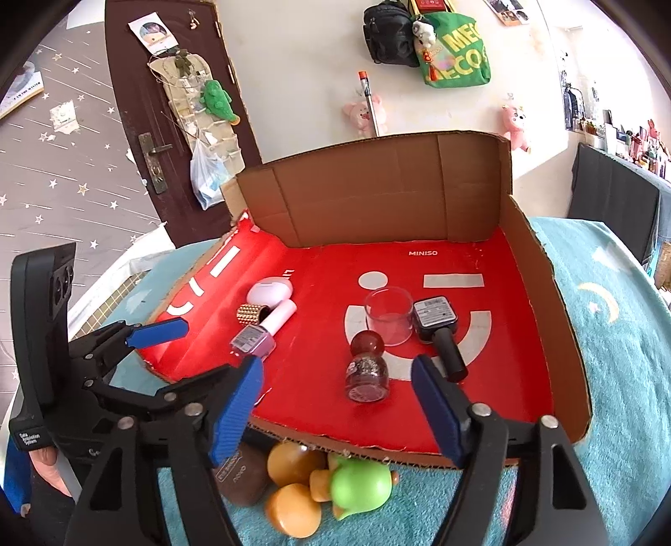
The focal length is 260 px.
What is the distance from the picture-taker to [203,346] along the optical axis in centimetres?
25.0

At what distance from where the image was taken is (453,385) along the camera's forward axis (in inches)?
3.26

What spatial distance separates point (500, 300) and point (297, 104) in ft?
4.511

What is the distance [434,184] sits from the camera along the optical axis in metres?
0.257

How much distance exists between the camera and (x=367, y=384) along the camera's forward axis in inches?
6.20

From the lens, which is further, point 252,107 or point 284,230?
point 252,107

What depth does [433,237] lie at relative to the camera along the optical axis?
302 mm

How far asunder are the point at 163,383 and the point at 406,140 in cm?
38.1

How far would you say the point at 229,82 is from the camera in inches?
38.27

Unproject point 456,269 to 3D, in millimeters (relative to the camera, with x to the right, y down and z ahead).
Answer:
(131, -25, 260)

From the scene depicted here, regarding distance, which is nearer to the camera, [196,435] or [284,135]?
[196,435]

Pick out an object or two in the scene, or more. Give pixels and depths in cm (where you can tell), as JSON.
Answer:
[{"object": "green toy", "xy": [360, 483], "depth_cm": 10.8}, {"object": "clear glass cup", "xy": [388, 315]}, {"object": "glitter polish bottle", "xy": [367, 378], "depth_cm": 16.0}, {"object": "dark polish bottle", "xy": [436, 324], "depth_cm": 18.8}, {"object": "teal cloth", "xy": [608, 336]}]

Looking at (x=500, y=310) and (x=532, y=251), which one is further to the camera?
(x=500, y=310)

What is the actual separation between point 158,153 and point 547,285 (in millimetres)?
1133

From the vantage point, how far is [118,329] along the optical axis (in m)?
0.159

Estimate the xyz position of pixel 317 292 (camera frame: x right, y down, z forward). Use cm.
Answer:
(-2.1, 0.1, 28.6)

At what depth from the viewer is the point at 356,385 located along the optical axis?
0.160 meters

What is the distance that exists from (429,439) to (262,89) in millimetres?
1583
